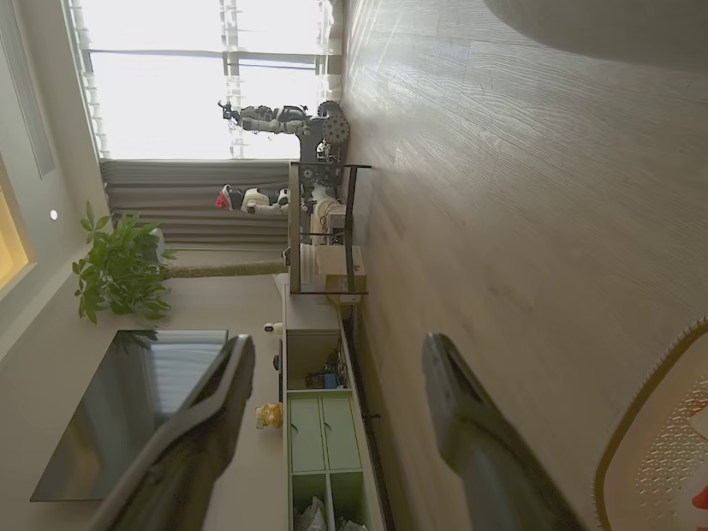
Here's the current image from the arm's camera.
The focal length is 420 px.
Please tell me the depth of the point at (133,210) as seen from the camera. Tell me briefly. Answer: I'd estimate 375 cm.
Please estimate how far the point at (475,217) lies from the point at (700,114). Tell me briefly. Answer: Just about 59 cm.
Which is closer to where the photo was taken from, the point at (250,129) or the point at (92,179)? Tell me briefly. Answer: the point at (250,129)
What's the z-distance of the point at (62,434) from the camera? Tell me briefly. Answer: 200 cm, roughly.
How far does the camera sit from the point at (475,217)? Tell me briefly. Answer: It's about 106 cm away.
How far into the scene is the point at (324,245), counting from the camera? Tell me briefly. Answer: I'd estimate 260 cm.
